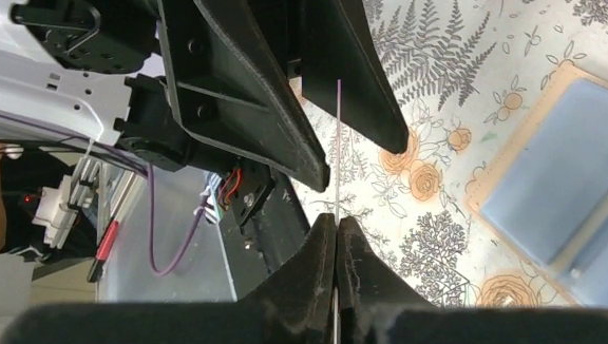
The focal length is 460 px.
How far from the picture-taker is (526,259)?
0.240 m

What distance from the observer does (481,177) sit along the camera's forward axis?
281mm

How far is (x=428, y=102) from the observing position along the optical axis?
1.119 ft

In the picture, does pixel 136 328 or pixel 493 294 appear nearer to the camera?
pixel 136 328

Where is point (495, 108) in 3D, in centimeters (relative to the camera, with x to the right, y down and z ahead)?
(12.6, -4.2, 29.0)

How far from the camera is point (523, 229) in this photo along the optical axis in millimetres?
243

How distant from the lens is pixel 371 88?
0.612ft

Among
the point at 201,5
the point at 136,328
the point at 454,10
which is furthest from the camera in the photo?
the point at 454,10

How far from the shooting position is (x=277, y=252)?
454 mm

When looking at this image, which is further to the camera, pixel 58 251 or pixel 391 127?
pixel 58 251

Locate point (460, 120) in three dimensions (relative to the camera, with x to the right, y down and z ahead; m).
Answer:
(0.110, -0.036, 0.311)

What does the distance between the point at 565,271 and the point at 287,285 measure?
0.636ft

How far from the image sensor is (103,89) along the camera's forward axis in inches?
17.96

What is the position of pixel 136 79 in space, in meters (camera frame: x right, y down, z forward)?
(-0.169, -0.094, 0.476)

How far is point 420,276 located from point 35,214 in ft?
4.721

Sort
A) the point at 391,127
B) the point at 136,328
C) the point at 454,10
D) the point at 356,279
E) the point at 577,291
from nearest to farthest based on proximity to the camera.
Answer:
1. the point at 136,328
2. the point at 356,279
3. the point at 391,127
4. the point at 577,291
5. the point at 454,10

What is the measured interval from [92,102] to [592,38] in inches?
16.45

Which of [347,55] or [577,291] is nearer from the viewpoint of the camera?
[347,55]

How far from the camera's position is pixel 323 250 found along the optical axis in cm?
10.6

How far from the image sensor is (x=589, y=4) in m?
0.254

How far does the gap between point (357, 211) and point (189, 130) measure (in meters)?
0.202

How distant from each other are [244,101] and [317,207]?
25.2cm

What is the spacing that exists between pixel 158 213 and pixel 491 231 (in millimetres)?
621
